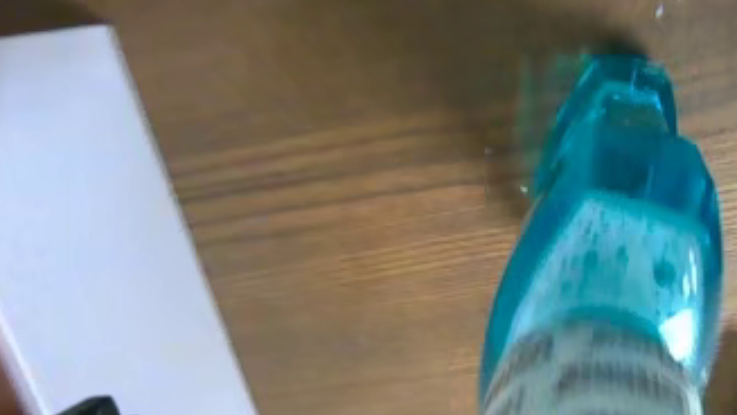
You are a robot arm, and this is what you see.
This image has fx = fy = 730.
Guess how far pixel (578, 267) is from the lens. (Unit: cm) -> About 11.2 cm.
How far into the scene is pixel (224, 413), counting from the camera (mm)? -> About 309 mm.
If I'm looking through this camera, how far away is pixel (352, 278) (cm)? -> About 28.5 cm.
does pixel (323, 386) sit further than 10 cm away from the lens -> Yes.
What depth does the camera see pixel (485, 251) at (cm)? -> About 26.4 cm.
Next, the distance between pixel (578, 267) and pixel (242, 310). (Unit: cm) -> About 21.3 cm.
